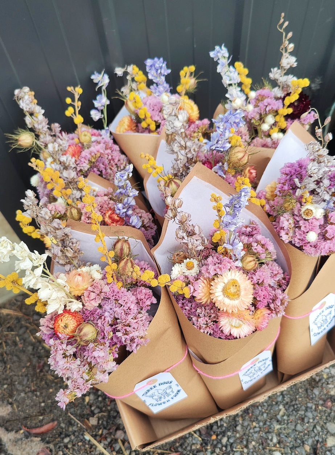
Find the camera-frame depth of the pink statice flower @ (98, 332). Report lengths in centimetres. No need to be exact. 38
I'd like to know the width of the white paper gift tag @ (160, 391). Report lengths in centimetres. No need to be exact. 4
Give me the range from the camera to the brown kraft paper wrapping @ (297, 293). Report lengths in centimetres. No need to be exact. 45
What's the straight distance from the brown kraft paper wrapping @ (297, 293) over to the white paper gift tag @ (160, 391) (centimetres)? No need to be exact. 20
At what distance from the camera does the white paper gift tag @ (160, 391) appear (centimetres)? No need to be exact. 46
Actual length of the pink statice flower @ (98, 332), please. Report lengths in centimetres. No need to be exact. 15
